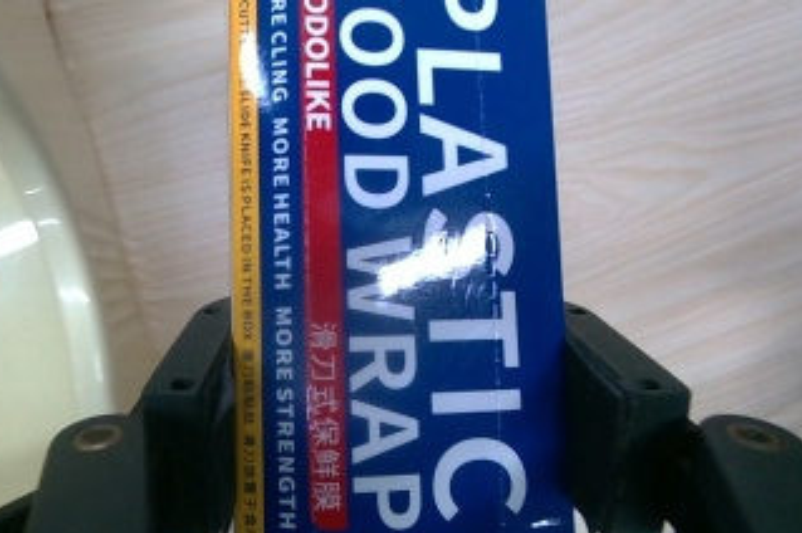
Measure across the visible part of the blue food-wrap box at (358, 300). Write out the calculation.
True span ≈ 5.3 cm
Edge pixels: (235, 303), (561, 297)
Apparent span = √((561 - 235)² + (303 - 297)²) = 326 px
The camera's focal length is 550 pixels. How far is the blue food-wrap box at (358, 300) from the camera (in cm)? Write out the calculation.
Depth = focal length · true span / apparent span = 550 · 5.3 / 326 = 8.9 cm
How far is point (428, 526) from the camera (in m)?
0.082
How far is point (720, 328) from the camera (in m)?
0.353
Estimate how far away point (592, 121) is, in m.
0.325
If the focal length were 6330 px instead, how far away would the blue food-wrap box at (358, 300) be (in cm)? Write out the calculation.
Depth = focal length · true span / apparent span = 6330 · 5.3 / 326 = 102.9 cm
